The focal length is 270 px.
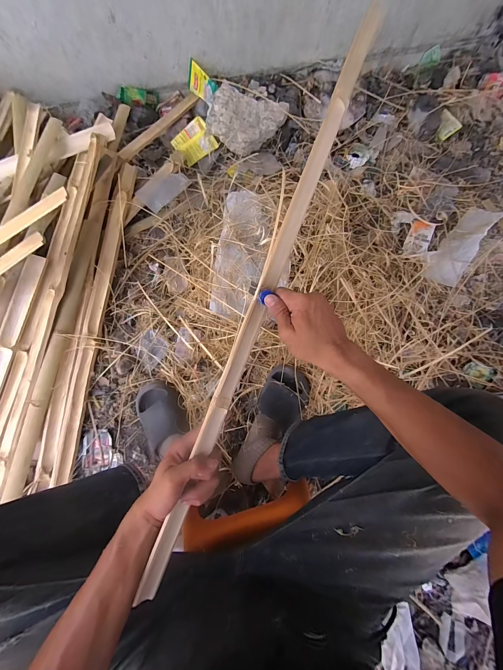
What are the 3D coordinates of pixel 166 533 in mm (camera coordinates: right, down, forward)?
(-116, 272, 369)

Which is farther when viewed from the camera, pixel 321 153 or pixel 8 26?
pixel 8 26

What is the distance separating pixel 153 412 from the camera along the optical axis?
0.66m

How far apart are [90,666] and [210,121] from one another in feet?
3.61

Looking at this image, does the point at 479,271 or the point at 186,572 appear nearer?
the point at 186,572

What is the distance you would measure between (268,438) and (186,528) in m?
0.24

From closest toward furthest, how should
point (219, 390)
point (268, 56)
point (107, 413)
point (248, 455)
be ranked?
point (219, 390)
point (248, 455)
point (107, 413)
point (268, 56)

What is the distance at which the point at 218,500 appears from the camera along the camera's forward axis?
2.105 ft

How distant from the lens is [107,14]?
0.64m

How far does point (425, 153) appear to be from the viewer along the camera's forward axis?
83.5 centimetres

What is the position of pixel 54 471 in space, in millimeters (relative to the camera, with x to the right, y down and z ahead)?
(-469, 323, 635)

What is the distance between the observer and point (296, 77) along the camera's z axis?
83.3cm

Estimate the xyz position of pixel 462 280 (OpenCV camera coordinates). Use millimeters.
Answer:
(588, -154, 738)

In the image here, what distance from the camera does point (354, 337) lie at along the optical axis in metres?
0.64

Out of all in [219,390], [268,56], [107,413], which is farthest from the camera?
[268,56]

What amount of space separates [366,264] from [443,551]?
1.867 feet

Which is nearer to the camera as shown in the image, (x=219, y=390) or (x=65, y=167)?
(x=219, y=390)

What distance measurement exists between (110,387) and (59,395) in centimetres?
11.3

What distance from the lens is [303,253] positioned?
0.66 metres

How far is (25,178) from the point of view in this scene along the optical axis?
63.4cm

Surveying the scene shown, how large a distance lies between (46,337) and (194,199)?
546 millimetres

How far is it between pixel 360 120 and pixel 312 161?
0.71 metres

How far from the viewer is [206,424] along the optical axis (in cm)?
36.8
